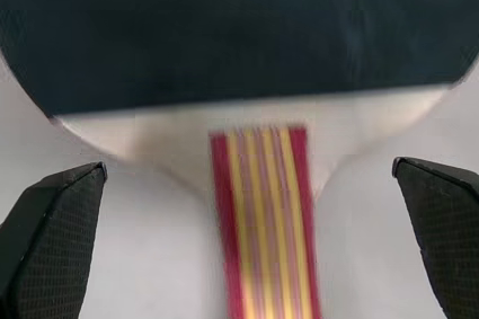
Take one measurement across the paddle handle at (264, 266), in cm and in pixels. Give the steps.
Real span ≈ 2.6 cm
Edges: (225, 270), (315, 262)
Span in pixels = √((315 - 225)² + (270 - 262)²) = 90 px
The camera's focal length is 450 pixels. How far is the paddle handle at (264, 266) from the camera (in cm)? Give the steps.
Depth = focal length × real span / span in pixels = 450 × 2.6 / 90 = 13.0 cm
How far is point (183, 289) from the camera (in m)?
0.144
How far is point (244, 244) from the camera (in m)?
0.124
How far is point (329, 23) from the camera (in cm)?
14.5
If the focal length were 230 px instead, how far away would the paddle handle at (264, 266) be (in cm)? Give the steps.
Depth = focal length × real span / span in pixels = 230 × 2.6 / 90 = 6.6 cm
